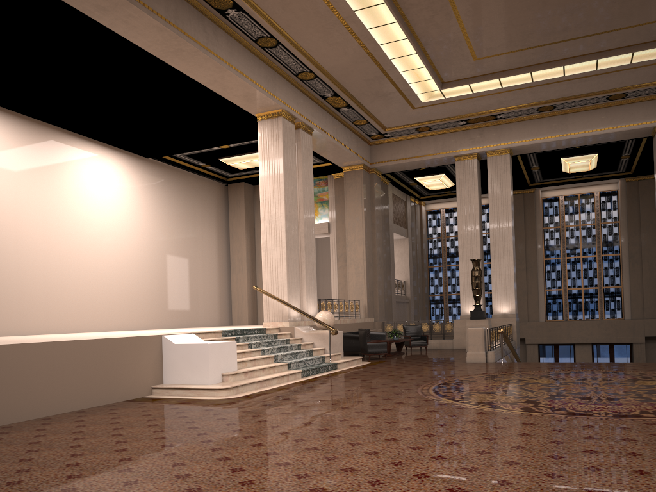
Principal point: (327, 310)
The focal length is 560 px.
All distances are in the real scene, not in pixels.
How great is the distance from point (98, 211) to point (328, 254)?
14.3m

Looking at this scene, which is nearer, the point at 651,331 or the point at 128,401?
the point at 128,401

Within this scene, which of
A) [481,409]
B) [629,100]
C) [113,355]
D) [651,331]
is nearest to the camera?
[481,409]

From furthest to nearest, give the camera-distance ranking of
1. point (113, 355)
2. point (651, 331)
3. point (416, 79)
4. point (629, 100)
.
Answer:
point (651, 331) → point (629, 100) → point (416, 79) → point (113, 355)

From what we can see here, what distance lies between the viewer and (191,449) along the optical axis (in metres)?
5.16

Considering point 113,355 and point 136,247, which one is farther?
point 136,247

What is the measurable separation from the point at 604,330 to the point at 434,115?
11551 mm

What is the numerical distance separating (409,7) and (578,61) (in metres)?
5.22

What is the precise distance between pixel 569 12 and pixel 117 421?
11952 millimetres

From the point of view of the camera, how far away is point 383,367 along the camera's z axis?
1273 centimetres

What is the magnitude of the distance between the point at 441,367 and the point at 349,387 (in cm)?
370

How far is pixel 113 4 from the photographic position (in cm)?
915

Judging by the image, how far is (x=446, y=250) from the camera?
1030 inches

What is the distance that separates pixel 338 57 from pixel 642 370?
9486 millimetres

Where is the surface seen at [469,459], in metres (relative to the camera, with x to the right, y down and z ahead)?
(1.13, 1.18, 4.50)

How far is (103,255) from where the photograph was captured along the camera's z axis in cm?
1593

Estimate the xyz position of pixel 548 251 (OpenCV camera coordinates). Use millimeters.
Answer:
(9507, -2564, 24384)

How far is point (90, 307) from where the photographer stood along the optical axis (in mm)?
15455

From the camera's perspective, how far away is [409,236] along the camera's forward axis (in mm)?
24426

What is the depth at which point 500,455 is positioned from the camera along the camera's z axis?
180 inches

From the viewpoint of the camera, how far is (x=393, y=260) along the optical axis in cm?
2208

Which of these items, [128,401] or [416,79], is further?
[416,79]

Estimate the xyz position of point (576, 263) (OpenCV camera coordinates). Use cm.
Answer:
(1053, -200, 2393)
